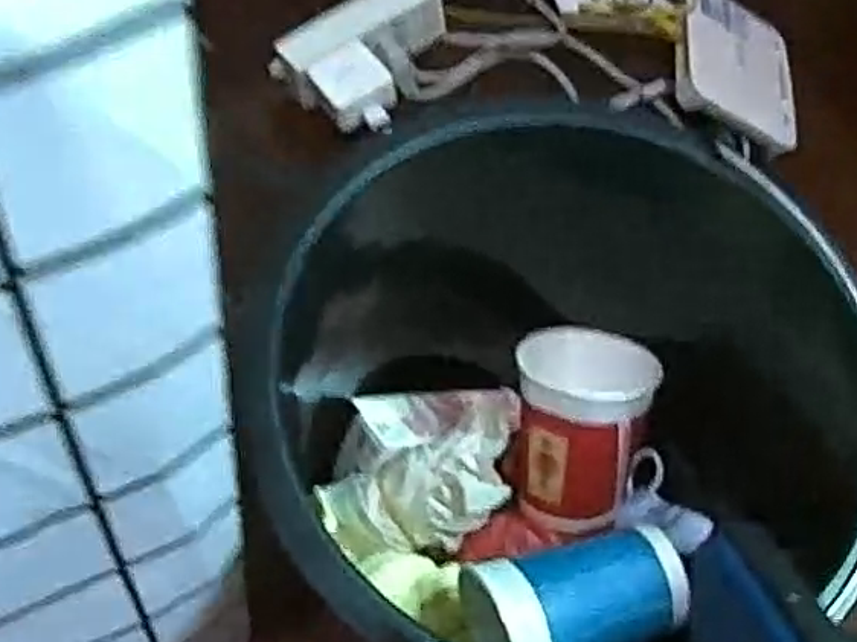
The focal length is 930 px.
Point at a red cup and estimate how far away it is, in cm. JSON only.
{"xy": [589, 385], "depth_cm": 40.8}
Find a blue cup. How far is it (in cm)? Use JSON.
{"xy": [563, 612], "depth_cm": 34.4}
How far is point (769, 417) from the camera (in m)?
0.366
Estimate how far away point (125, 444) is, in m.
0.199
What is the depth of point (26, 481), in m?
0.190
